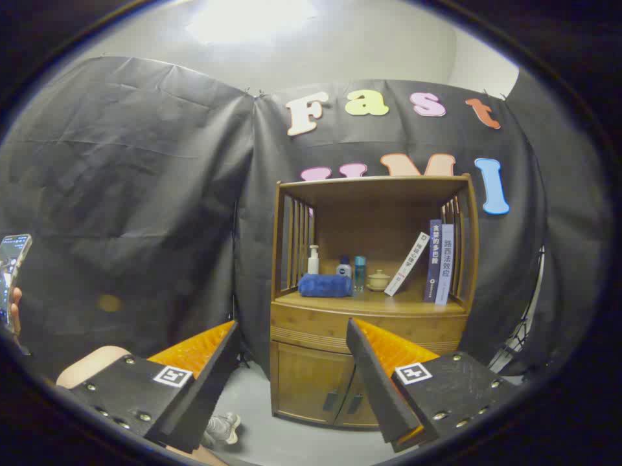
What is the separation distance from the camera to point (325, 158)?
1.01 metres

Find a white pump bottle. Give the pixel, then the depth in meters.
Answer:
(314, 259), 0.829 meters

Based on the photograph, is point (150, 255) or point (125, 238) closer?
point (125, 238)

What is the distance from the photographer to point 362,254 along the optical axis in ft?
2.80

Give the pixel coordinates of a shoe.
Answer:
[223, 426]

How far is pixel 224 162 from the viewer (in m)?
0.92

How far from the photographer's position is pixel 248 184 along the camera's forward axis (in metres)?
1.02

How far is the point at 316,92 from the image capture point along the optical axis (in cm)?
107.9

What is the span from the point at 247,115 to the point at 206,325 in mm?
1343

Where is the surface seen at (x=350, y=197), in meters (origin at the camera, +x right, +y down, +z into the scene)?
(0.138, -0.144, 0.726)

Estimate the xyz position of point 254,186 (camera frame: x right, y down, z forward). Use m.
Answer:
(-0.276, -0.267, 1.010)

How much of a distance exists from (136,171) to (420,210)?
1.10 metres

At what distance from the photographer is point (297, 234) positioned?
0.76 meters

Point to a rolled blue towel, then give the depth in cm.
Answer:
(324,286), 63.3 cm

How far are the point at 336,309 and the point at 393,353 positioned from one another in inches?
17.75

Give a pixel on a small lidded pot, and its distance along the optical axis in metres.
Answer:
(377, 279), 0.725 metres

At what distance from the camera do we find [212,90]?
831 millimetres

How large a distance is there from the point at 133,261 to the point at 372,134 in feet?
3.98

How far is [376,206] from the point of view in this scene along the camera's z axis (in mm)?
825

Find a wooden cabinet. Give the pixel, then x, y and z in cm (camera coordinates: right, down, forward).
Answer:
(372,304), at (17.7, 22.8, 54.8)

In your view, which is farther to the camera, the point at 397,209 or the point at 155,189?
the point at 397,209

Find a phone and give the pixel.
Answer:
(8, 276)
